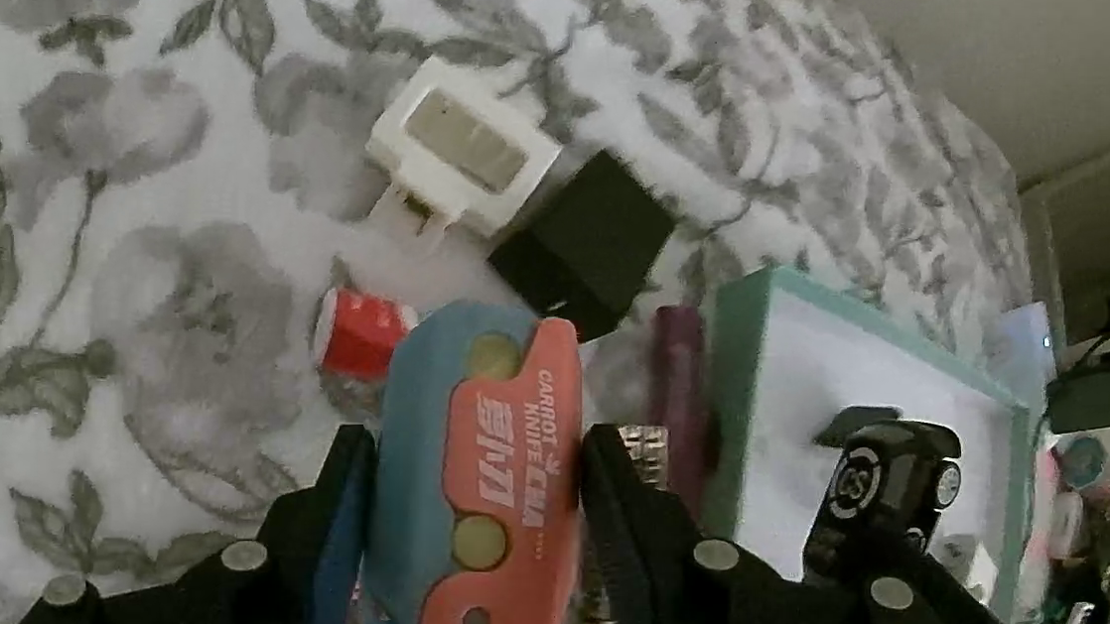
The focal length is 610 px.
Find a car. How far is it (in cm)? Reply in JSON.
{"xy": [888, 468], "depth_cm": 12.2}
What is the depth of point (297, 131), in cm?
19.1
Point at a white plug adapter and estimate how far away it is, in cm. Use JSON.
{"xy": [461, 146], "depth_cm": 18.2}
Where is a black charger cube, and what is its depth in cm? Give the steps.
Position in the image: (585, 240)
Edges: (534, 204), (643, 285)
Size in pixels = √((643 - 534)² + (285 - 204)²) = 136 px
Actual size ≈ 4.3 cm
Depth = focal length × actual size / size in pixels = 610 × 4.3 / 136 = 19.3 cm
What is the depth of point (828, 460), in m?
0.230
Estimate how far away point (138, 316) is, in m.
0.159
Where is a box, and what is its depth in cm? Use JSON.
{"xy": [739, 379], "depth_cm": 20.1}
